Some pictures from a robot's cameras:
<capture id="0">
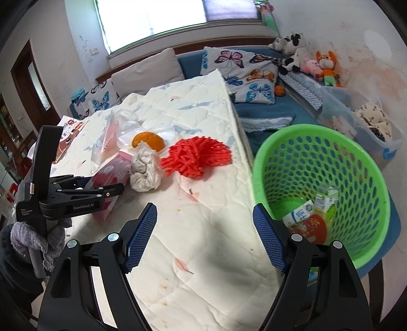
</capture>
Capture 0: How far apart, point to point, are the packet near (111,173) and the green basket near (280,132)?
The distance from the packet near (111,173) to the green basket near (280,132) is 29.5 cm.
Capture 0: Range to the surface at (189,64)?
Measured from the camera, the surface at (189,64) is 105.6 cm away.
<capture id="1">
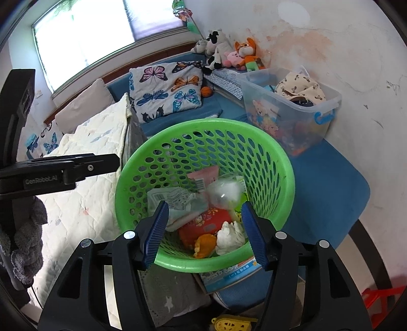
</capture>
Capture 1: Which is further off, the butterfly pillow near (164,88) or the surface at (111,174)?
Between the butterfly pillow near (164,88) and the surface at (111,174), the object deeper in the scene is the butterfly pillow near (164,88).
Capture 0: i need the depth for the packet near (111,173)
Measured from the camera, the packet near (111,173) is 22.6 cm away.
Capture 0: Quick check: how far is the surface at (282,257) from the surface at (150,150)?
The vector from the surface at (282,257) to the surface at (150,150) has a length of 22.3 cm.
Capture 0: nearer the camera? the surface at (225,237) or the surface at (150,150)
Measured from the camera, the closer of the surface at (225,237) and the surface at (150,150) is the surface at (225,237).
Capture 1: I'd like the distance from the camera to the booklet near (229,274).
From the lens, the booklet near (229,274) is about 30.3 cm away.
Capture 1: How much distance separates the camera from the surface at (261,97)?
The camera sees the surface at (261,97) at a depth of 57.2 cm.
